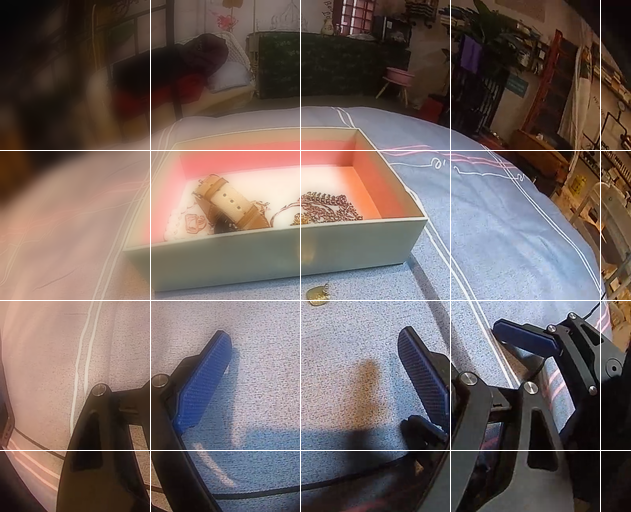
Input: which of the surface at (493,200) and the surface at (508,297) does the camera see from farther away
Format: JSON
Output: {"result": "surface at (493,200)"}
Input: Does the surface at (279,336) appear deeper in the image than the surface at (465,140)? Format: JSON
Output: {"result": false}
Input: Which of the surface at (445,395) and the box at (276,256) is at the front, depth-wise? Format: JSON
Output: {"result": "surface at (445,395)"}
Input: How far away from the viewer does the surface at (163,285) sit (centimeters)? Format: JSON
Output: {"result_cm": 14.8}
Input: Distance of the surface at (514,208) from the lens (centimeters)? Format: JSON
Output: {"result_cm": 27.4}
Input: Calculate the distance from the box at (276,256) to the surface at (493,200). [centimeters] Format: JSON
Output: {"result_cm": 32.5}
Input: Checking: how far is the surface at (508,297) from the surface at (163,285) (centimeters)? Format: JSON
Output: {"result_cm": 28.5}
